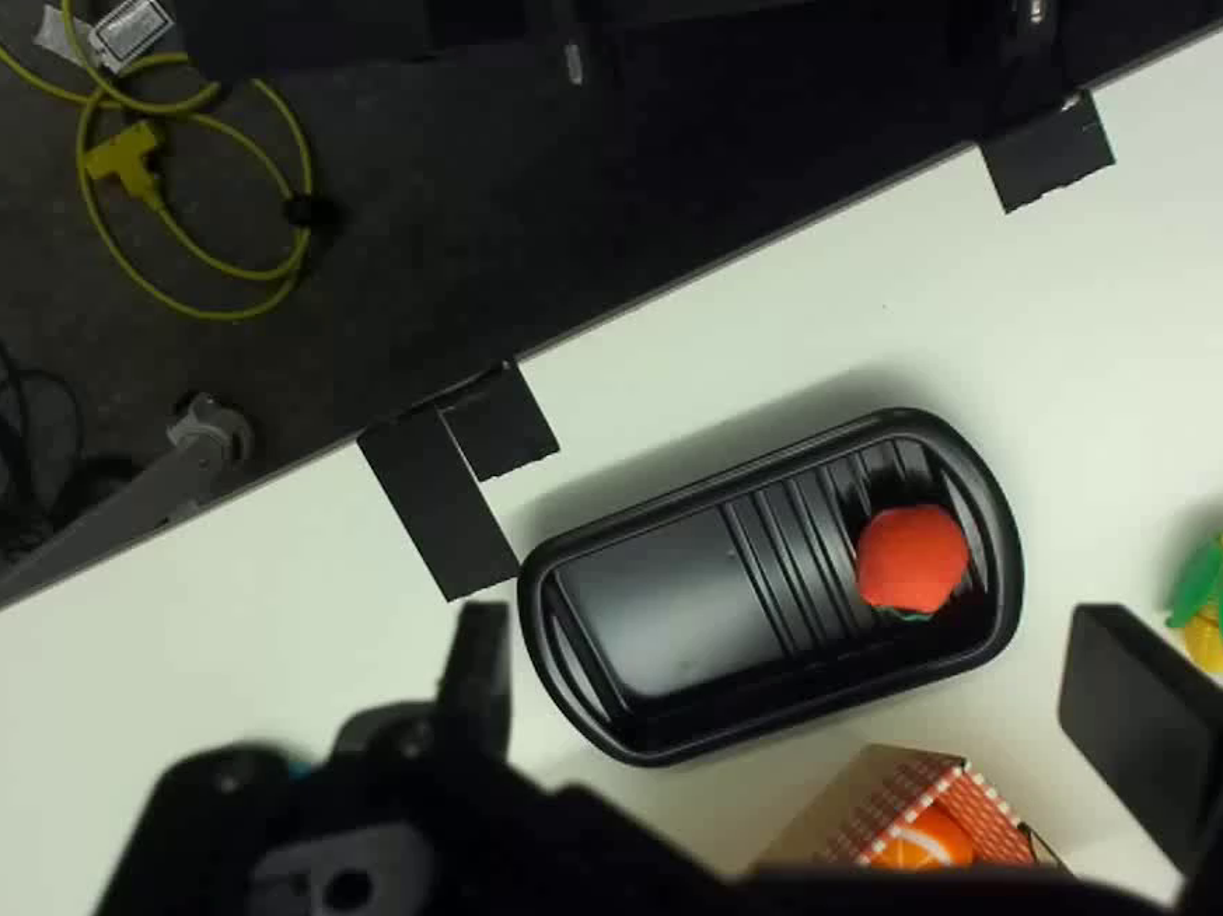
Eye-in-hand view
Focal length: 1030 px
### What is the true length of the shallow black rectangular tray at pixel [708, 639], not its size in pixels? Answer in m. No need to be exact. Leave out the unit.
0.26

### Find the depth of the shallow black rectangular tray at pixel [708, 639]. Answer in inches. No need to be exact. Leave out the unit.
23

